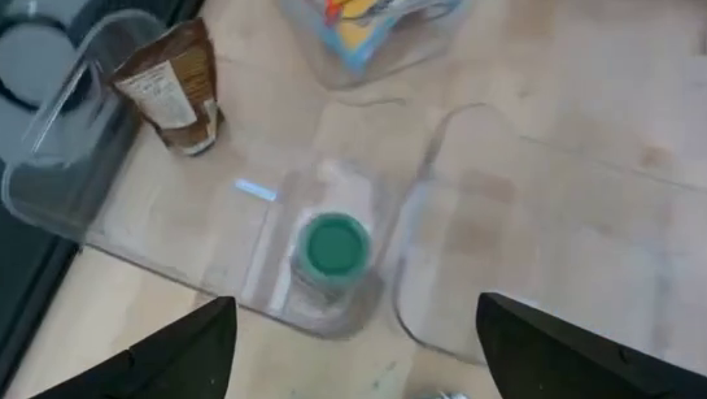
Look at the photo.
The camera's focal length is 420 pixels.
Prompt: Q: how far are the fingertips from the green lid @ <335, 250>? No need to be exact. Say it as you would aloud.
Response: fourteen centimetres

